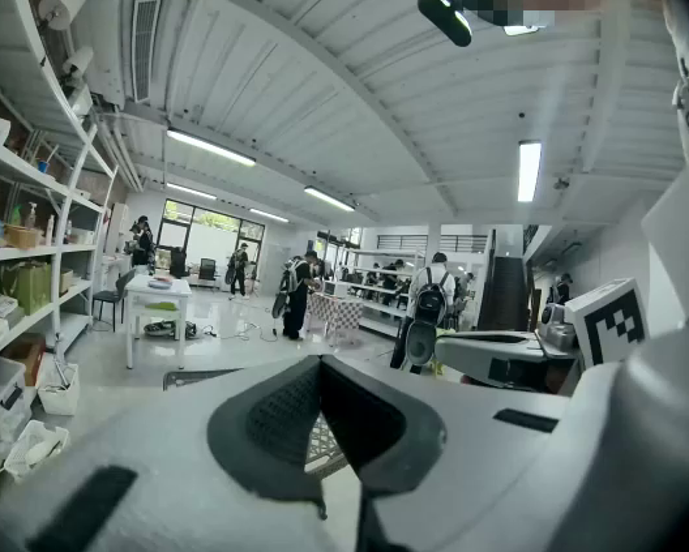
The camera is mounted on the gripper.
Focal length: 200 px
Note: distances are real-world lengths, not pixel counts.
how far away is pixel x=275, y=132 from pixel x=351, y=102
Answer: 115 cm
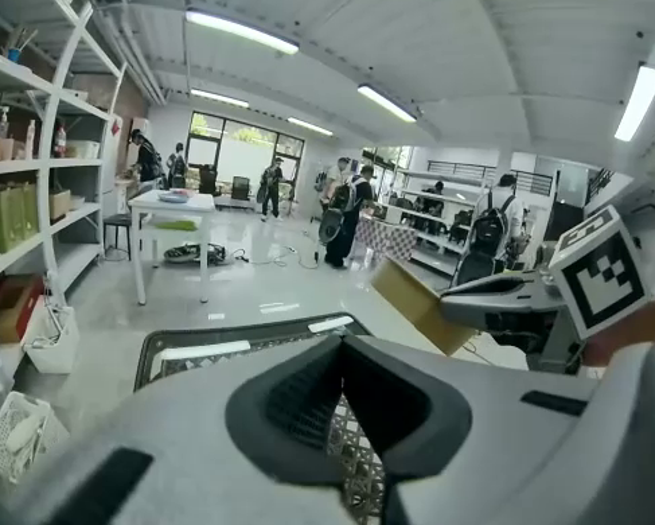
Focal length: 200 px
how far away is pixel x=476, y=70 from pixel x=338, y=84
Answer: 220 cm
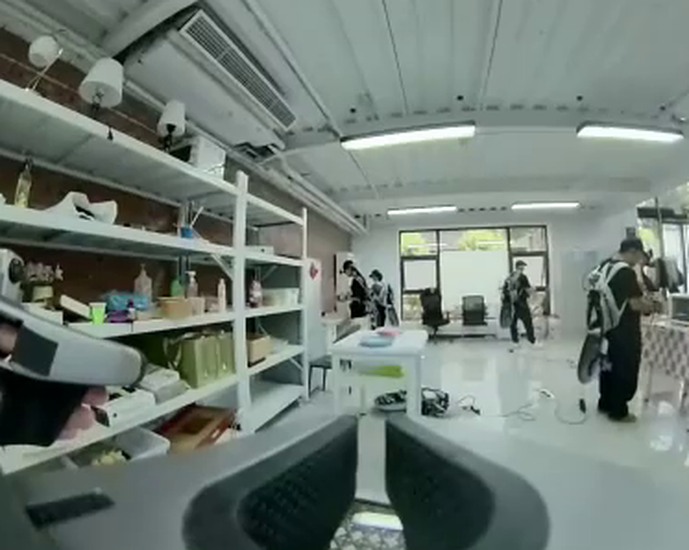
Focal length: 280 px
how far away is pixel x=207, y=239 from pixel x=176, y=307
Answer: 126 cm
